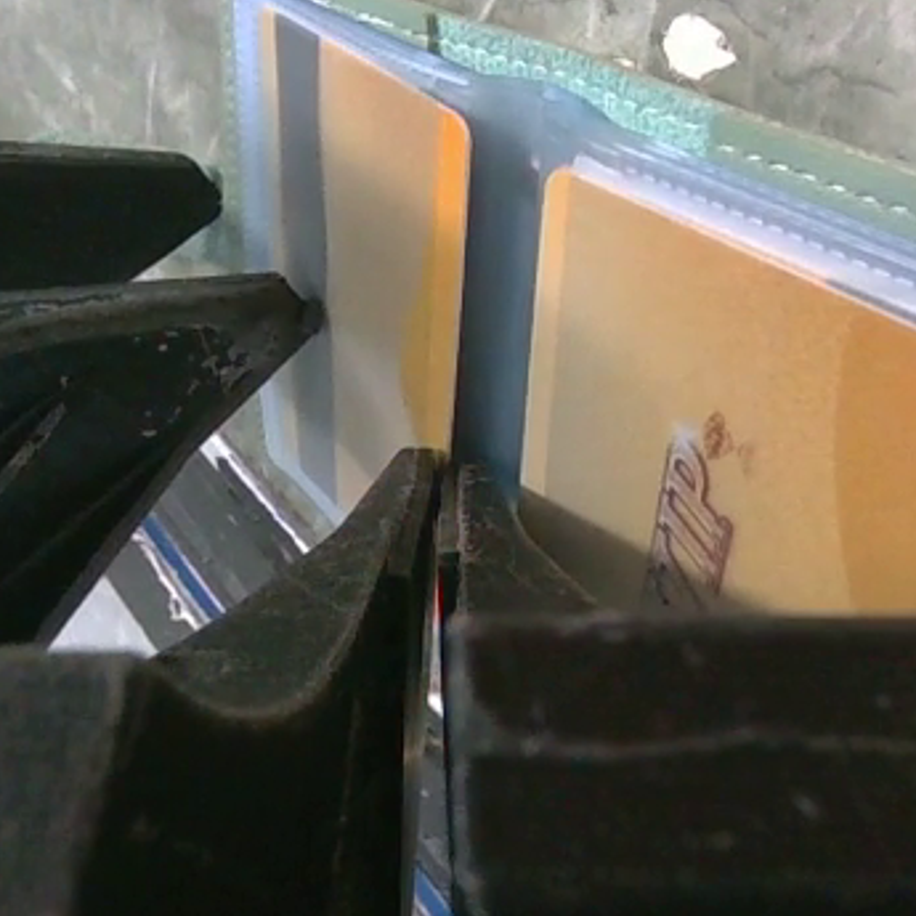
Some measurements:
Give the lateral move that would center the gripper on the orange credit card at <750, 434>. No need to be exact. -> 3 centimetres to the right
